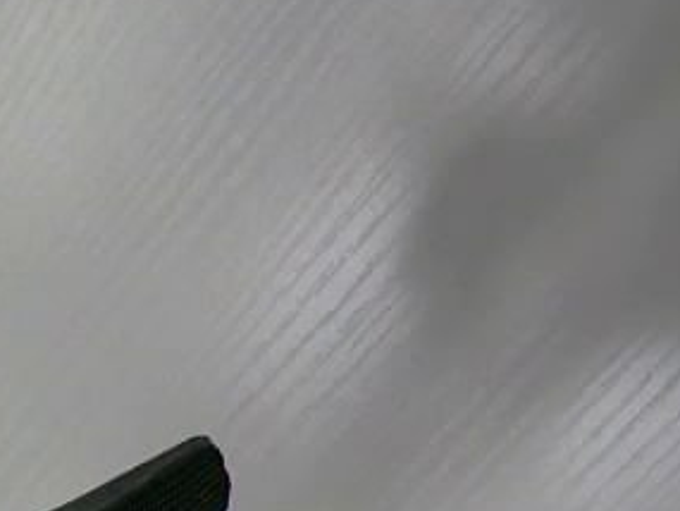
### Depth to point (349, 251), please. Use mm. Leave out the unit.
212

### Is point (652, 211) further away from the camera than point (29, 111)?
no

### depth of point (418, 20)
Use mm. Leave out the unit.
196

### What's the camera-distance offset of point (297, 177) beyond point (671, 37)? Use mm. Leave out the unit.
28

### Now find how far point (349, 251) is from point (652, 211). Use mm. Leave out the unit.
67

